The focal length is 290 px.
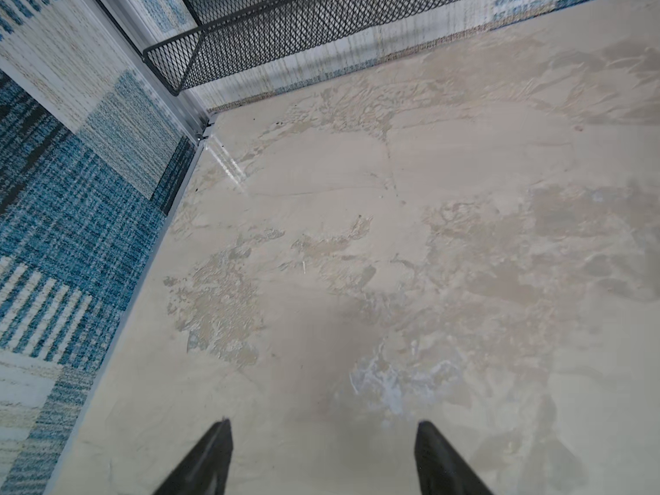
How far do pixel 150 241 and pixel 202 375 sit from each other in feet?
0.835

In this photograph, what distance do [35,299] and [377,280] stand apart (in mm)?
331

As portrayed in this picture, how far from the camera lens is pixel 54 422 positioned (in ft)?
0.941

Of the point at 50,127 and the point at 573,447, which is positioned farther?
the point at 50,127

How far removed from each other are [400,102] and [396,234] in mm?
161

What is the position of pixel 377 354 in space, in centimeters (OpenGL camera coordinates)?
(3.1, -6.6, -19.4)

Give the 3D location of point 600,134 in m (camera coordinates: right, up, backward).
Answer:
(0.202, 0.079, -0.221)

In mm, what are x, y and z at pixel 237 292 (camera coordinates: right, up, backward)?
(-83, -37, -258)

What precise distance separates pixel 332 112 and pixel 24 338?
0.381 metres

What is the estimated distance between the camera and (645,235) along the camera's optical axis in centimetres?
17.9

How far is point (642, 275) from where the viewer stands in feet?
0.558

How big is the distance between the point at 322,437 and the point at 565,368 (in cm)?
14.1

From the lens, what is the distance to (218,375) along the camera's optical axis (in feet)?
0.735

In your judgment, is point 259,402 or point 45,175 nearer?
point 259,402

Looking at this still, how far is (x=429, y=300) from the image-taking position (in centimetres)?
20.1

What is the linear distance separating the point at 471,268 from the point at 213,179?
301mm

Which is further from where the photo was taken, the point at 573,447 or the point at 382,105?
the point at 382,105

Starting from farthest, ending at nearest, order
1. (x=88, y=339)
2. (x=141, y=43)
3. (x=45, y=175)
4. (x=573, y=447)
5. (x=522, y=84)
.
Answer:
1. (x=141, y=43)
2. (x=88, y=339)
3. (x=45, y=175)
4. (x=522, y=84)
5. (x=573, y=447)

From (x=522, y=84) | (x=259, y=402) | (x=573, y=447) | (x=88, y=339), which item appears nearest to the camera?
(x=573, y=447)

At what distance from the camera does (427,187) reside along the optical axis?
0.248 metres

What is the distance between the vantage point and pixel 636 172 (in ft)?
0.653

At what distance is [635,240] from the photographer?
7.08 inches

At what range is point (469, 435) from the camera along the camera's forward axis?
160 millimetres
